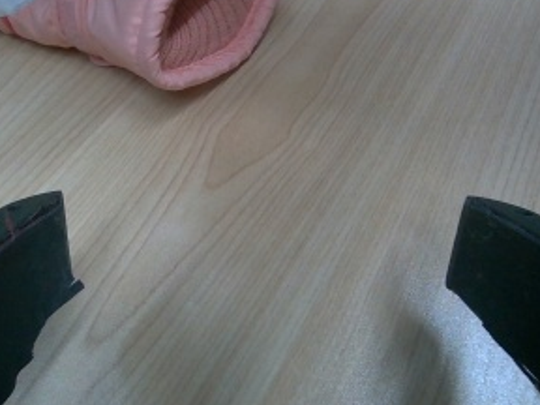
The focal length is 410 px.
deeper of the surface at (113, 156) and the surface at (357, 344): the surface at (113, 156)
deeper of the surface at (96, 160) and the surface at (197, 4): the surface at (197, 4)
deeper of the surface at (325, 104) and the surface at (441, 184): the surface at (325, 104)
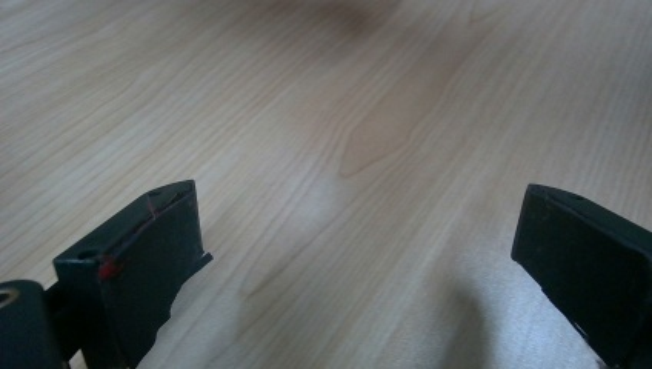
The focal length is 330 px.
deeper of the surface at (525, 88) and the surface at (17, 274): the surface at (525, 88)
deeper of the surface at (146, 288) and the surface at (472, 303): the surface at (472, 303)
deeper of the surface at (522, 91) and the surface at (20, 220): the surface at (522, 91)
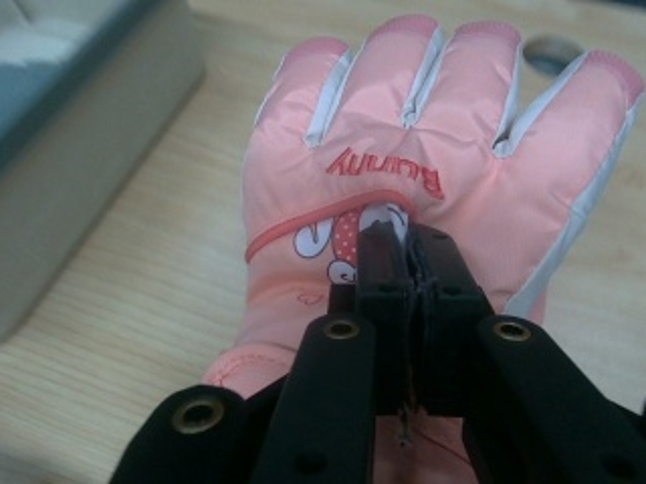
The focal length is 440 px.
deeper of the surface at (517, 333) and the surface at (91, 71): the surface at (91, 71)
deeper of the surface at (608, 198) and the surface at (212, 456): the surface at (608, 198)
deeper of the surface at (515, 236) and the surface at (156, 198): the surface at (156, 198)
